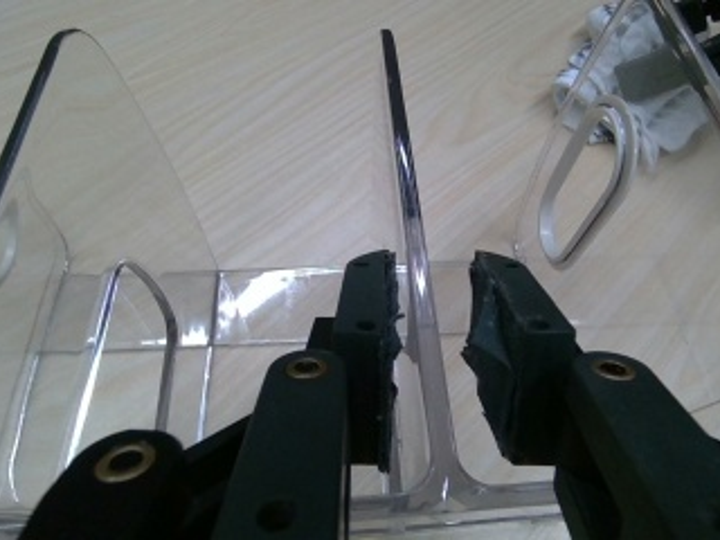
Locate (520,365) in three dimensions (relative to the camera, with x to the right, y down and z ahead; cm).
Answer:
(2.6, 1.5, 7.7)

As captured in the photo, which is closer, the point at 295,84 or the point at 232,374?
the point at 232,374

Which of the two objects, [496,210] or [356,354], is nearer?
[356,354]

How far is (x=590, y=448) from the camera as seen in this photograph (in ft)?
0.213

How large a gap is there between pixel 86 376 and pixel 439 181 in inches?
8.12

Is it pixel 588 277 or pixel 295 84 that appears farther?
pixel 295 84

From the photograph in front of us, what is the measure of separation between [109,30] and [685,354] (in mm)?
426

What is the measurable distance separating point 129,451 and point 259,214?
220 millimetres

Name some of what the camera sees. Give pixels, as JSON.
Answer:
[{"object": "clear rack", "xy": [142, 316]}]

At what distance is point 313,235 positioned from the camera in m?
0.267

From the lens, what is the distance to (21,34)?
0.361 meters

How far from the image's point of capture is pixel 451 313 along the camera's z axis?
24.1cm

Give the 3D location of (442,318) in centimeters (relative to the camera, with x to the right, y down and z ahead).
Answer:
(4.1, 2.4, 24.0)

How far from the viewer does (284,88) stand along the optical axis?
0.331 meters

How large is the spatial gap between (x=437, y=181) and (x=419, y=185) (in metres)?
0.012

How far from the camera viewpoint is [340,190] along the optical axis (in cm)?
28.3

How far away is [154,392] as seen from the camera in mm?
221

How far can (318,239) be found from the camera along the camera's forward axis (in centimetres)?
26.5
